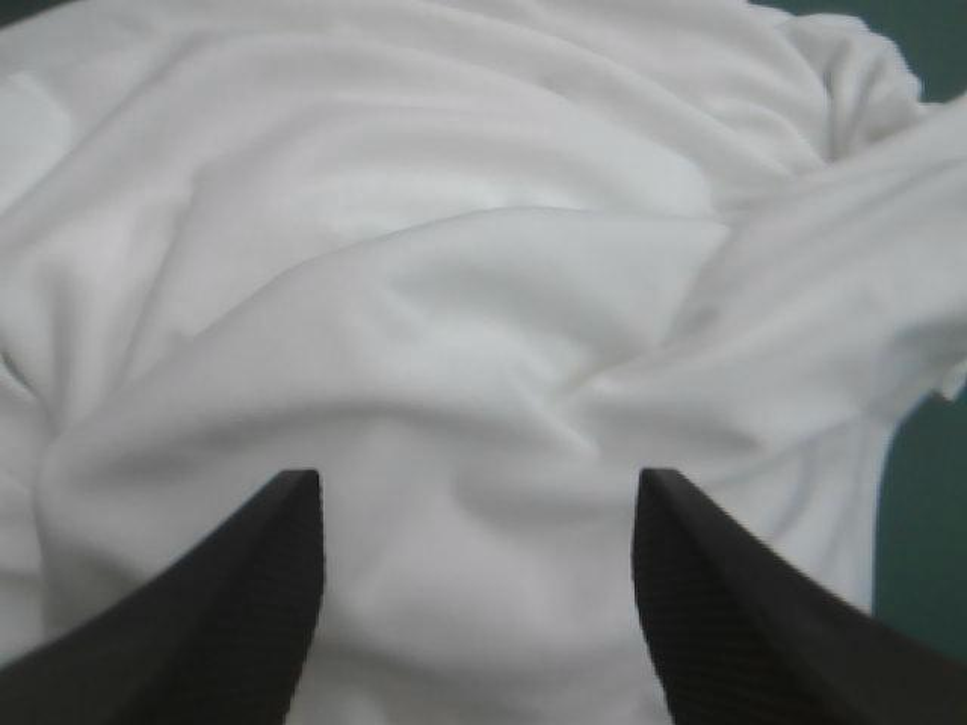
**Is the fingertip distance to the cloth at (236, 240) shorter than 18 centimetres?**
Yes.

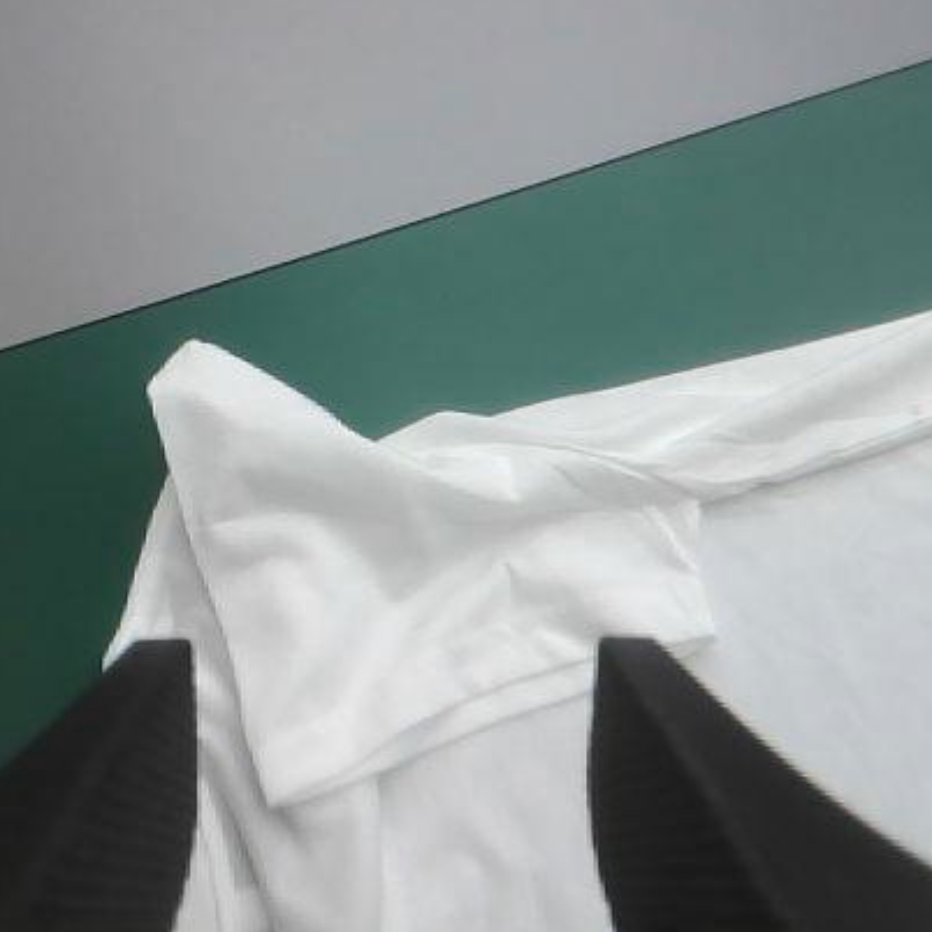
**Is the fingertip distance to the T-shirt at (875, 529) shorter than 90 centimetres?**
Yes.

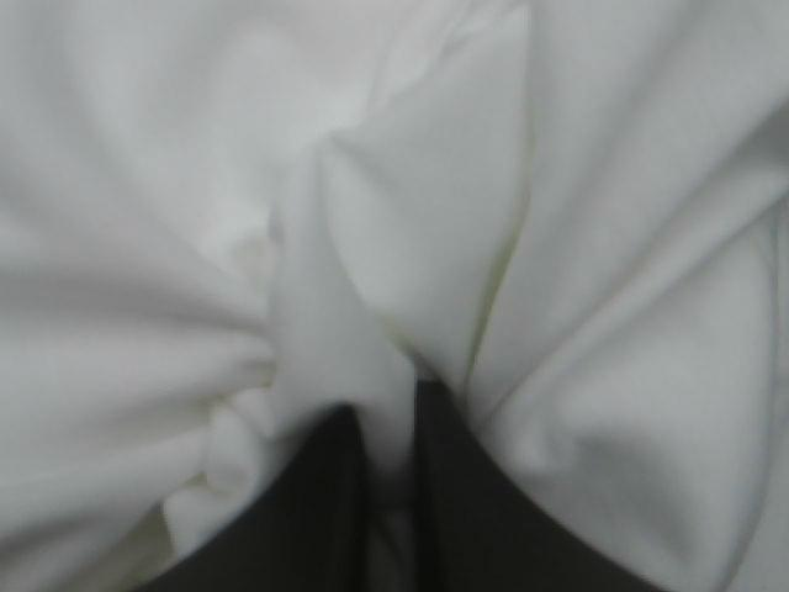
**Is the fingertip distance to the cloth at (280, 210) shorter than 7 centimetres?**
Yes.

